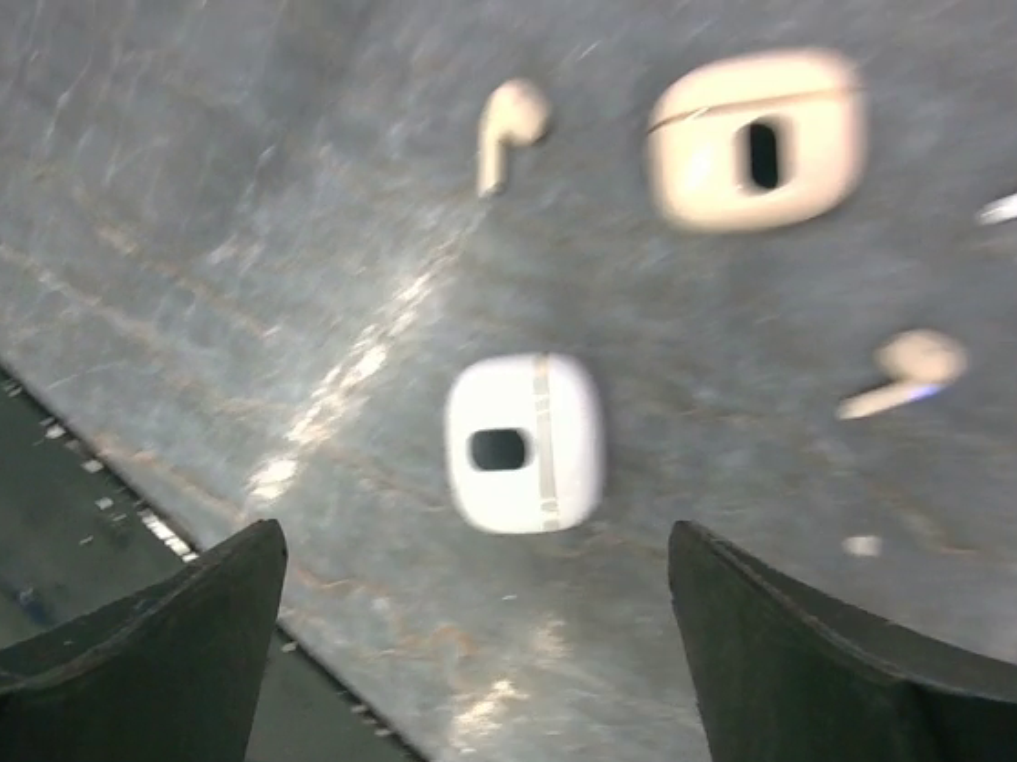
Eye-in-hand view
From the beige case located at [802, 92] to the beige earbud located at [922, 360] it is 3.1 inches.
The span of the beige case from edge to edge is 2.2 inches.
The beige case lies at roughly 7.3 inches from the camera.
